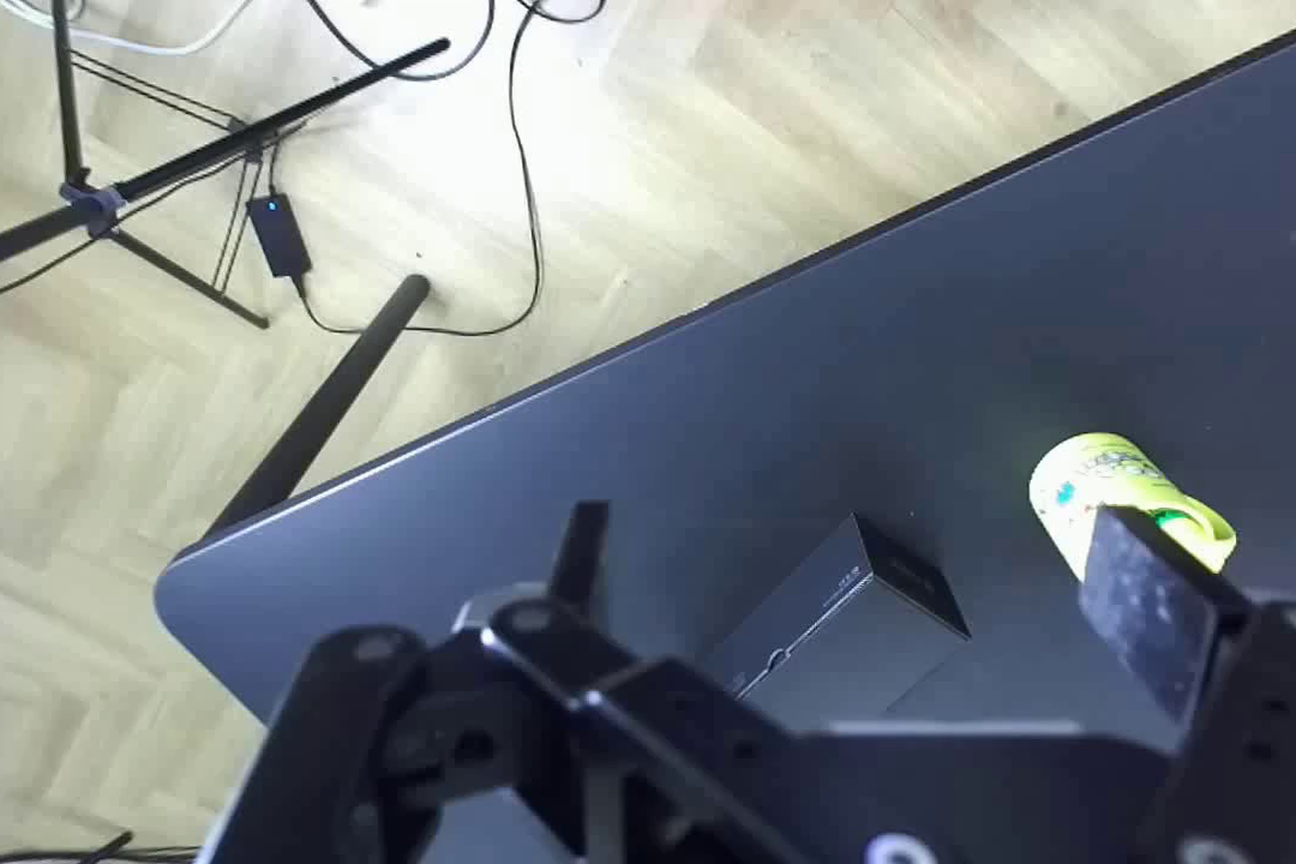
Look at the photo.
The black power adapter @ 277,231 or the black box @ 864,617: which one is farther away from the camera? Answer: black power adapter
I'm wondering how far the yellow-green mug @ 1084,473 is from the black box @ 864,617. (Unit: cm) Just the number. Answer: 18.2
